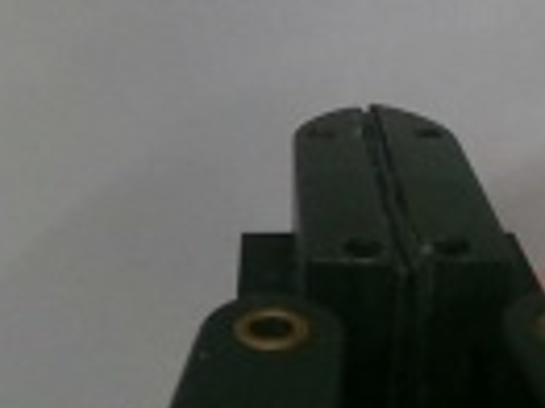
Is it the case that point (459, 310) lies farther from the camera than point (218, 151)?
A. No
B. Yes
A.
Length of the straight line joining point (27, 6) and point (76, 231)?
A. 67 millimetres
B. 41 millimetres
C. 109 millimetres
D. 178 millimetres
B.
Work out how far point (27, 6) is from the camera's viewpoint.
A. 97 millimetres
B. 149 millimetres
B.
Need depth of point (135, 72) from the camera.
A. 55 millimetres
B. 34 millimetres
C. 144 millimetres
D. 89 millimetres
C.
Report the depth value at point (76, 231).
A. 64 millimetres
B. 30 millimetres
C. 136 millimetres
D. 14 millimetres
C.
